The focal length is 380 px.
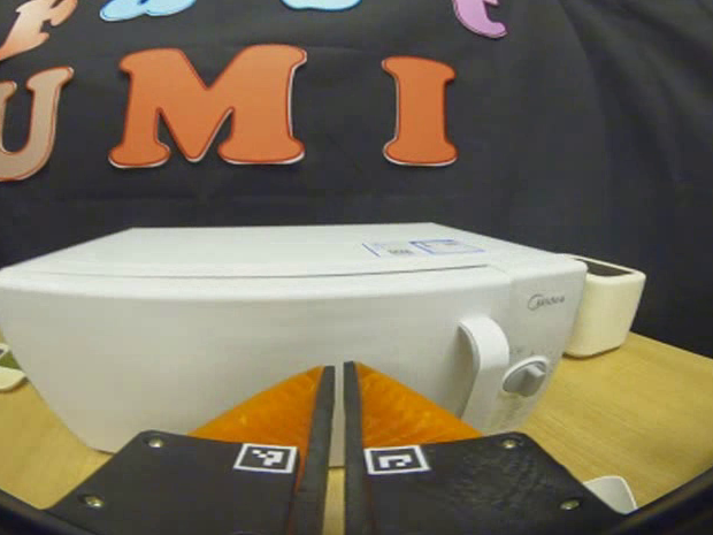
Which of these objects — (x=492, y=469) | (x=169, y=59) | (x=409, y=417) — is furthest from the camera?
(x=169, y=59)

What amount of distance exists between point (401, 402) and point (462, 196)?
619 mm

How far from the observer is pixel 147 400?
16.7cm

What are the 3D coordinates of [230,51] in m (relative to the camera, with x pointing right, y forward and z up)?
(-0.239, 0.559, 0.466)

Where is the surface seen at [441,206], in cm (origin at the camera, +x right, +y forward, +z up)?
(16.1, 67.2, 12.7)

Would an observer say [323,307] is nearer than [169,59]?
Yes

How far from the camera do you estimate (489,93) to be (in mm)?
655

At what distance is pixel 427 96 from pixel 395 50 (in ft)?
0.425

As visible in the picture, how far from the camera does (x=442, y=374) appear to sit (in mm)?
196

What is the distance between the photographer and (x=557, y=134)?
2.331 ft

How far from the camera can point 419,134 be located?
2.085ft

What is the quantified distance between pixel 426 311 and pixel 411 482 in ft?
0.372

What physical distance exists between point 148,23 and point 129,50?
0.080m

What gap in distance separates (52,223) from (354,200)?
63.6 cm

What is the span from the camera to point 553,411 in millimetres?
346

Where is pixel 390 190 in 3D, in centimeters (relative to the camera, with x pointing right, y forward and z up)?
(6.3, 65.0, 15.7)

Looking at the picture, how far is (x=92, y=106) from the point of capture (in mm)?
521

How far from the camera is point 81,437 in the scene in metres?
0.175

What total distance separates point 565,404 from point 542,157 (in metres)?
0.599

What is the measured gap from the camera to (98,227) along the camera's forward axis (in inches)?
23.52

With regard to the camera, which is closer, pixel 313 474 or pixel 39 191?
pixel 313 474

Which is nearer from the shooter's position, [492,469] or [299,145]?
[492,469]

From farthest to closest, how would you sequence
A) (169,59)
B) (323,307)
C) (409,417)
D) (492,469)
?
1. (169,59)
2. (323,307)
3. (409,417)
4. (492,469)
